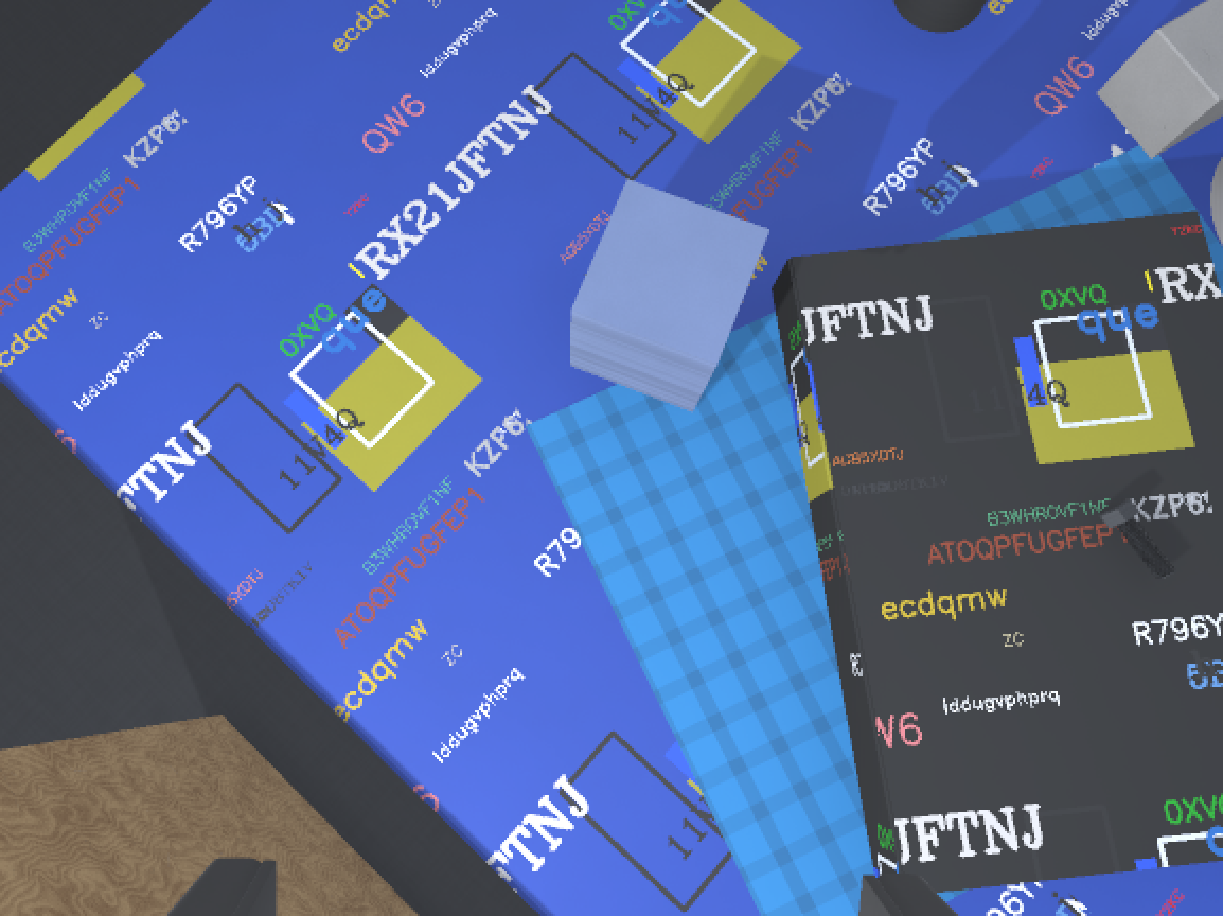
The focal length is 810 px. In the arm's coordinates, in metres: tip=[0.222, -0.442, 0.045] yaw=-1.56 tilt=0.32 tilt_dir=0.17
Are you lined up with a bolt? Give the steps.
Bolt: pixel (1137, 537)
Going straight down, the gripper lands at: (566, 781)
Error right in the picture ≈ 0.176 m
Error up in the picture ≈ 0.083 m
Picture right, in the arm's axes = (cos(yaw), sin(yaw)) = (cos(-1.56), sin(-1.56)) = (0.011, -1.000)
Picture up, in the arm's axes = (-sin(yaw), cos(yaw)) = (1.000, 0.011)
Move = error right × picture right + error up × picture up = 0.176 × (0.011, -1.000) + 0.083 × (1.000, 0.011) = (0.085, -0.175) m
Target = tip + move = (0.222, -0.442) + (0.085, -0.175) = (0.307, -0.617) m
Distance to move = √(0.085² + (-0.175)²) = 0.195 m
Lined up (within 0.02 m)? 0.195 ≥ 0.02, so no
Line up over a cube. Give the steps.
Cube: pixel (662, 293)
Going straight down, the gripper lands at: (566, 781)
Error right in the picture ≈ 0.026 m
Error up in the picture ≈ 0.153 m
Picture right, in the arm's axes = (cos(yaw), sin(yaw)) = (cos(-1.56), sin(-1.56)) = (0.011, -1.000)
Picture up, in the arm's axes = (-sin(yaw), cos(yaw)) = (1.000, 0.011)
Move = error right × picture right + error up × picture up = 0.026 × (0.011, -1.000) + 0.153 × (1.000, 0.011) = (0.153, -0.024) m
Target = tip + move = (0.222, -0.442) + (0.153, -0.024) = (0.375, -0.466) m
Distance to move = √(0.153² + (-0.024)²) = 0.155 m
Already lined up (within 0.02 m)? 0.155 ≥ 0.02, so no
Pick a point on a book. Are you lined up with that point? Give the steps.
Book: pixel (1003, 550)
Going straight down, the gripper lands at: (566, 781)
Error right in the picture ≈ 0.138 m
Error up in the picture ≈ 0.079 m
Picture right, in the arm's axes = (cos(yaw), sin(yaw)) = (cos(-1.56), sin(-1.56)) = (0.011, -1.000)
Picture up, in the arm's axes = (-sin(yaw), cos(yaw)) = (1.000, 0.011)
Move = error right × picture right + error up × picture up = 0.138 × (0.011, -1.000) + 0.079 × (1.000, 0.011) = (0.081, -0.137) m
Target = tip + move = (0.222, -0.442) + (0.081, -0.137) = (0.303, -0.579) m
Distance to move = √(0.081² + (-0.137)²) = 0.159 m
Lined up (within 0.02 m)? 0.159 ≥ 0.02, so no
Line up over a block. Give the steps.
Block: pixel (1171, 81)
Going straight down, the gripper lands at: (566, 781)
Error right in the picture ≈ 0.209 m
Error up in the picture ≈ 0.248 m
Picture right, in the arm's axes = (cos(yaw), sin(yaw)) = (cos(-1.56), sin(-1.56)) = (0.011, -1.000)
Picture up, in the arm's axes = (-sin(yaw), cos(yaw)) = (1.000, 0.011)
Move = error right × picture right + error up × picture up = 0.209 × (0.011, -1.000) + 0.248 × (1.000, 0.011) = (0.250, -0.206) m
Target = tip + move = (0.222, -0.442) + (0.250, -0.206) = (0.472, -0.648) m
Distance to move = √(0.250² + (-0.206)²) = 0.324 m
Already lined up (within 0.02 m)? 0.324 ≥ 0.02, so no
